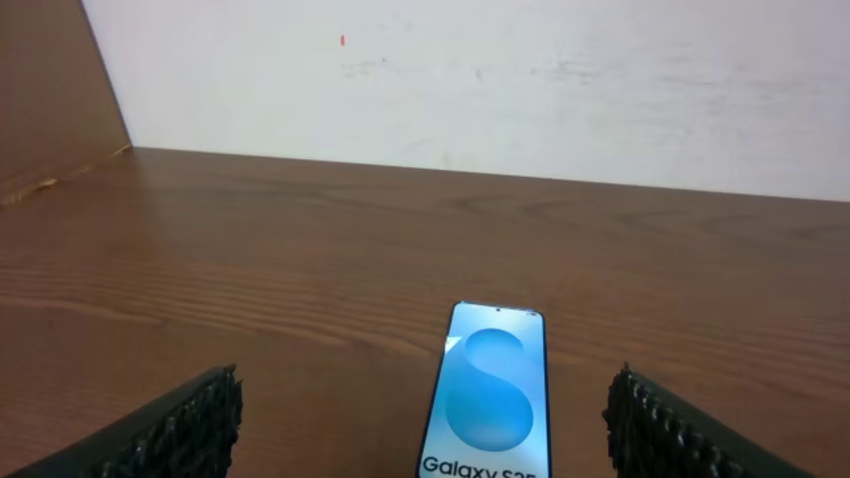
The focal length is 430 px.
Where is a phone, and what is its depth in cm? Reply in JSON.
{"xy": [485, 440], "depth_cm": 25.6}
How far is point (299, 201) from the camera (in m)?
0.532
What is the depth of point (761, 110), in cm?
52.8
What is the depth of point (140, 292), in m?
0.376
